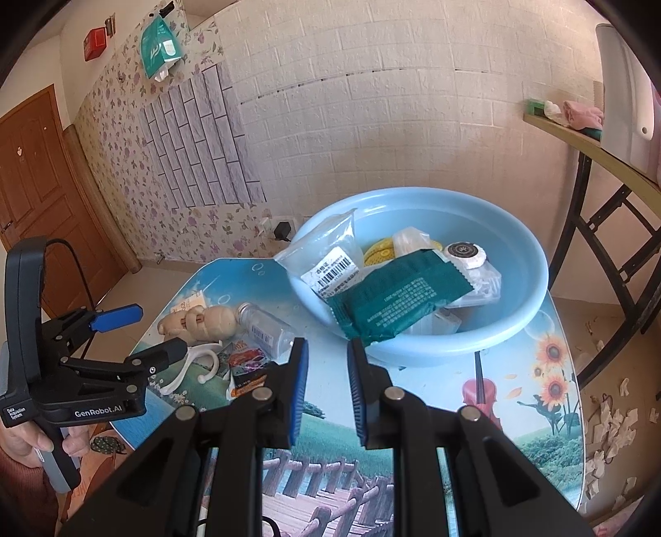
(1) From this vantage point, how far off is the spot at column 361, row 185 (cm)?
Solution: Somewhere near 76.5cm.
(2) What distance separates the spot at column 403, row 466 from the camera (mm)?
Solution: Its depth is about 48mm.
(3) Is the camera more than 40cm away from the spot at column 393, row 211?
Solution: No
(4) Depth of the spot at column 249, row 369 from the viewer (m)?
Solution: 0.226m or so.
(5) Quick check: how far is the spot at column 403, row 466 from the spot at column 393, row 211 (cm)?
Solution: My estimate is 31.6cm.
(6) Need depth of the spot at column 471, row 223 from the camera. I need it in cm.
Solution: The depth is 27.9cm.
